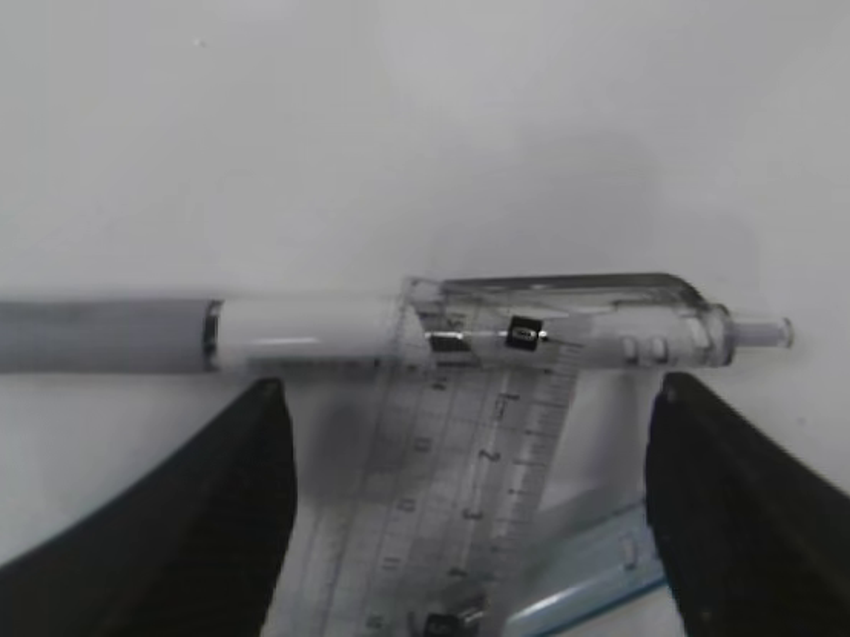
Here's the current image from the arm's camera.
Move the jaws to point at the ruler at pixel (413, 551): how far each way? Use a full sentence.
Aligning the claw with the ruler at pixel (413, 551) in the gripper frame takes 0.9 centimetres to the left and 2.2 centimetres down.
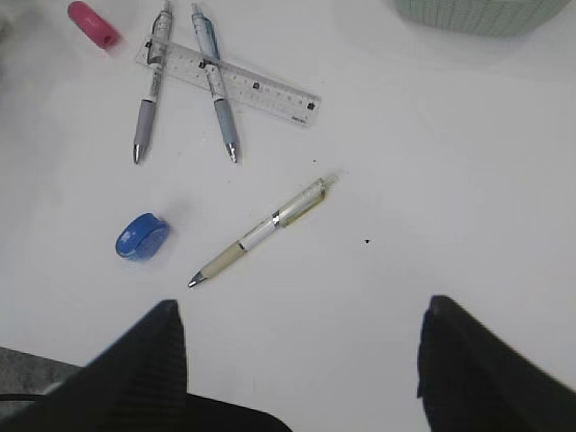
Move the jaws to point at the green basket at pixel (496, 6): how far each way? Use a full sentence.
Aligning the claw with the green basket in the gripper frame takes 14.2 centimetres to the right and 5.1 centimetres up.
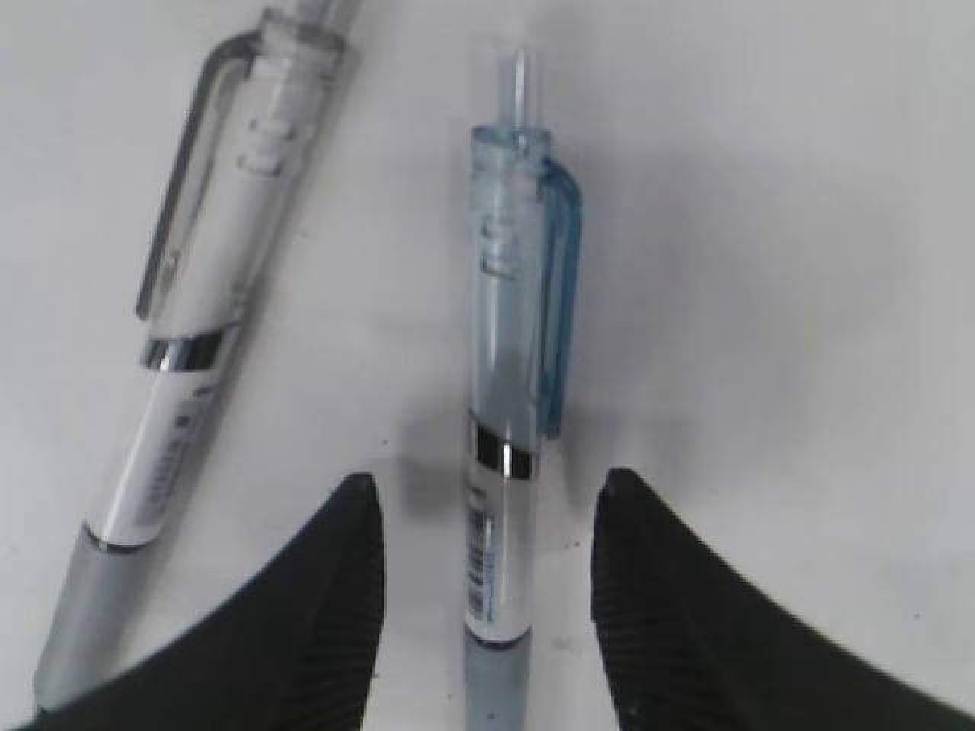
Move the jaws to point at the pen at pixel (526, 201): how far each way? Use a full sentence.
Aligning the claw with the pen at pixel (526, 201) in the gripper frame takes 0.6 centimetres to the right and 4.8 centimetres up.
